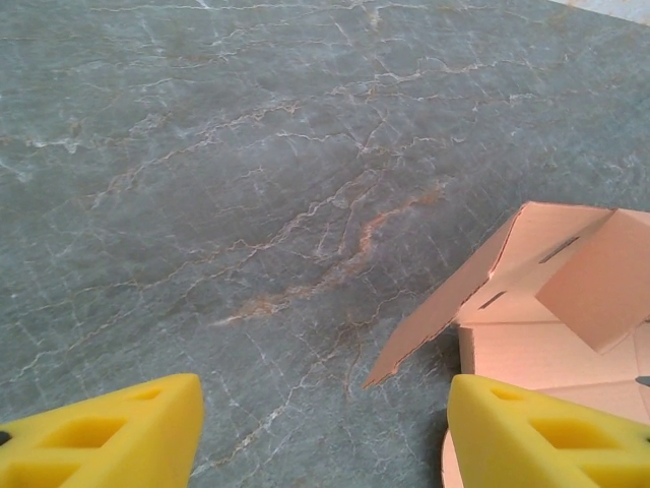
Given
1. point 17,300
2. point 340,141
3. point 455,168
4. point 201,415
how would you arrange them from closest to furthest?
point 201,415
point 17,300
point 340,141
point 455,168

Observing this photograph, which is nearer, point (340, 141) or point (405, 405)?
point (405, 405)

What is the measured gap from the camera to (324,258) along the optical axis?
0.732ft

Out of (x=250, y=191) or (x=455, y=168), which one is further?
(x=455, y=168)

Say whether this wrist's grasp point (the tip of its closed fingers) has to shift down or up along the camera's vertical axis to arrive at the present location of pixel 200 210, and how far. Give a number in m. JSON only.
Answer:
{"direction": "up", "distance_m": 0.052}

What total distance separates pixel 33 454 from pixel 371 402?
165mm

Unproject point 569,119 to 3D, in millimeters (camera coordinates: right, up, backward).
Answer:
(232, 117, -368)

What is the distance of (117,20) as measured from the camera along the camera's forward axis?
0.236m

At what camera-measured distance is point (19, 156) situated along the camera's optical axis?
18.7 centimetres

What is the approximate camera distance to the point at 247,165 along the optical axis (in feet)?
0.751

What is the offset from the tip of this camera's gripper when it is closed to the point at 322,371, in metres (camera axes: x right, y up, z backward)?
(0.000, -0.028, -0.105)

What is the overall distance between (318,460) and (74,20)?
26.9cm

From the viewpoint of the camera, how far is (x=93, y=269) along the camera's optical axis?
0.180 m

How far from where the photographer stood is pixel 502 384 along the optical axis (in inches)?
3.26

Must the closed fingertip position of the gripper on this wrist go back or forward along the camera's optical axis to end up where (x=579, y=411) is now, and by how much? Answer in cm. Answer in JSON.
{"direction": "back", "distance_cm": 2.3}

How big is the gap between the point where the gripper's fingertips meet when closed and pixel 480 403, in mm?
35

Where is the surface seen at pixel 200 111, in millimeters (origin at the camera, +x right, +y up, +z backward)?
(-70, 78, -232)

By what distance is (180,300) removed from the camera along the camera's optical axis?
0.617 ft

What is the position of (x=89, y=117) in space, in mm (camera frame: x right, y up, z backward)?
(-120, 67, -207)

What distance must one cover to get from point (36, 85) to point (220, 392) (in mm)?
181

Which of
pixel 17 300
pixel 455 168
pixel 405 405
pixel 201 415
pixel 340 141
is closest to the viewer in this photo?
pixel 201 415

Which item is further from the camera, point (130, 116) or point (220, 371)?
point (130, 116)

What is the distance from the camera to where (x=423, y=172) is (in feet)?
0.904

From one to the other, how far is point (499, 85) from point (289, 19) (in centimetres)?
19.1

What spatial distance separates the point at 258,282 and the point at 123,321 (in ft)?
0.211

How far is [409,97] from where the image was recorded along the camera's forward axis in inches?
11.85
